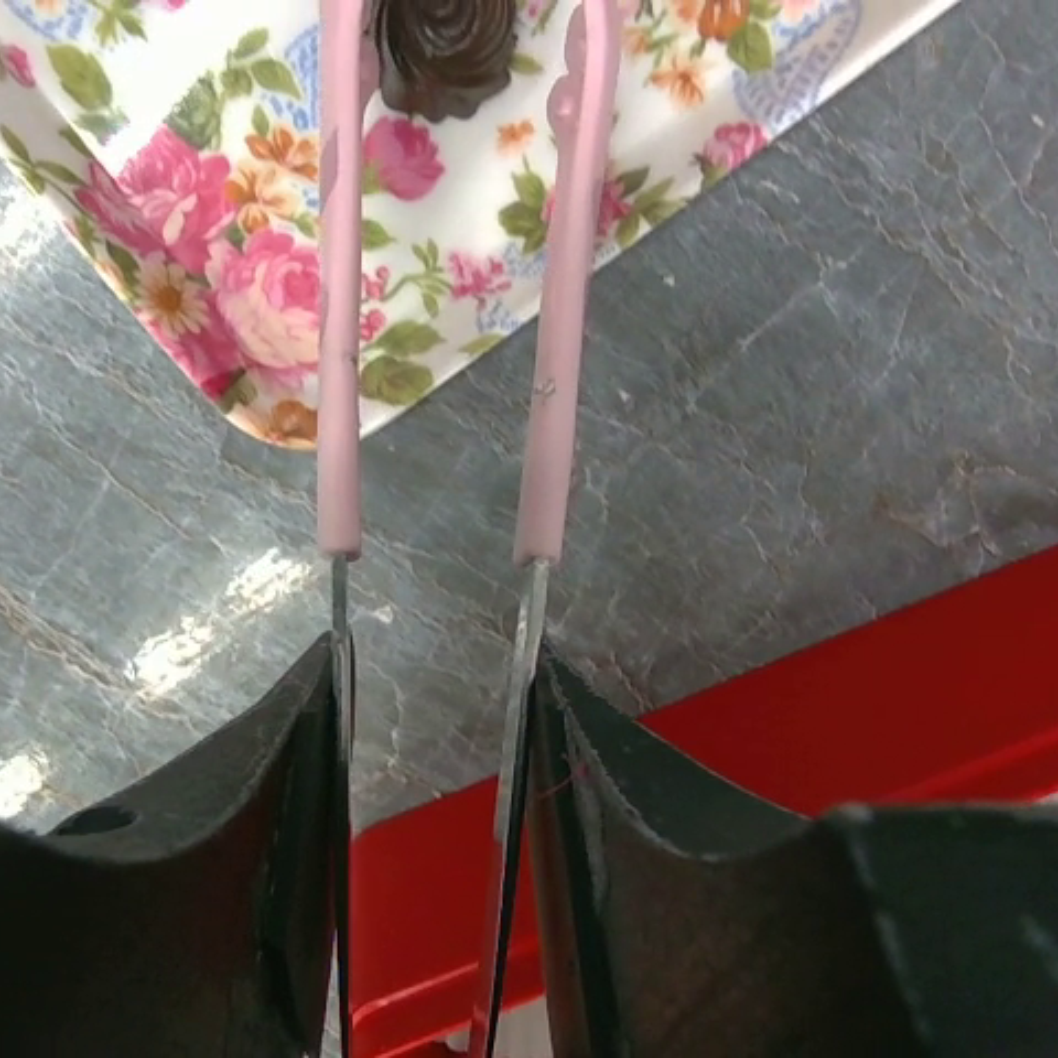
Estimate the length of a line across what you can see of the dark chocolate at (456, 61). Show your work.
Actual size ≈ 2.5 cm
Edge pixels: (378, 61), (512, 61)
Size in pixels = 512 - 378 = 134 px
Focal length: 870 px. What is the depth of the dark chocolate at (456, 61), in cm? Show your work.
Distance = focal length · actual size / size in pixels = 870 · 2.5 / 134 = 16.2 cm
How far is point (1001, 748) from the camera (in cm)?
16.3
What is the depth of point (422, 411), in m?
0.186
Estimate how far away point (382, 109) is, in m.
0.163
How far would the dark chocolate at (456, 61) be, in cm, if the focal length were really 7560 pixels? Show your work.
Distance = focal length · actual size / size in pixels = 7560 · 2.5 / 134 = 141.0 cm
